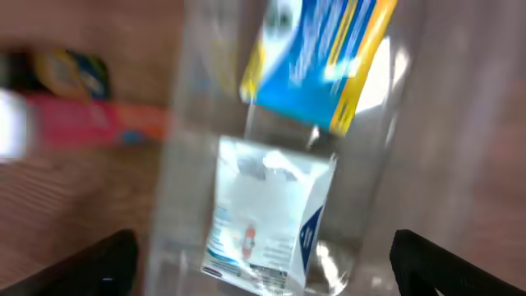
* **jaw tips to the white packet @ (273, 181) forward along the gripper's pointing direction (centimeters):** 7.7
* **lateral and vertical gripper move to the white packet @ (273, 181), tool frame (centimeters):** right: 0.8 and down: 2.1
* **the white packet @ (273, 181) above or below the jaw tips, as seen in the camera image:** above
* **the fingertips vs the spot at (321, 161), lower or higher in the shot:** lower
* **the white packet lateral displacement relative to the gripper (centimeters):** right: 0.8
